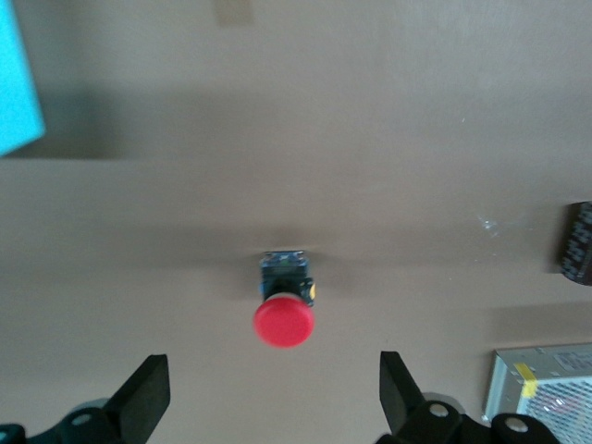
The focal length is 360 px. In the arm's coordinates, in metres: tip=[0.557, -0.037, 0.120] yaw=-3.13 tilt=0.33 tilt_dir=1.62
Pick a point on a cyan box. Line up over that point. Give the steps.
Cyan box: pixel (18, 79)
Going straight down, the gripper lands at: (283, 237)
Error right in the picture ~ -0.166 m
Error up in the picture ~ 0.120 m
Picture right, in the arm's axes = (cos(yaw), sin(yaw)) = (cos(-3.13), sin(-3.13)) = (-1.000, -0.012)
Picture up, in the arm's axes = (-sin(yaw), cos(yaw)) = (0.012, -1.000)
Move = error right * picture right + error up * picture up = -0.166 * (-1.000, -0.012) + 0.120 * (0.012, -1.000) = (0.167, -0.118) m
New position = tip + move = (0.557, -0.037) + (0.167, -0.118) = (0.724, -0.155) m
Distance to move = sqrt(0.167**2 + (-0.118)**2) = 0.204 m
Already lined up (within 0.02 m)? 0.204 >= 0.02, so no
